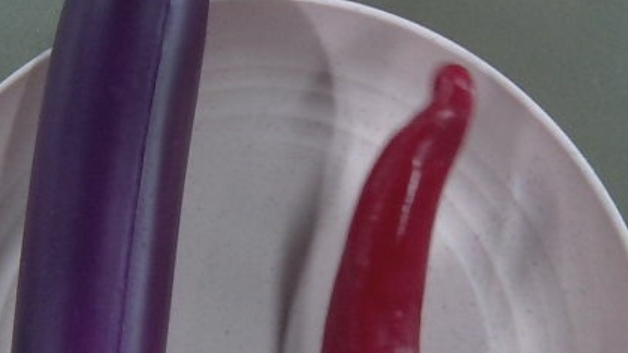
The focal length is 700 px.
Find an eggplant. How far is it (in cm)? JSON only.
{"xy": [105, 193], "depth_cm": 16.7}
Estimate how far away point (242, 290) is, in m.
0.220
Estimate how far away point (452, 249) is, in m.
0.216
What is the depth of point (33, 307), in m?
0.167
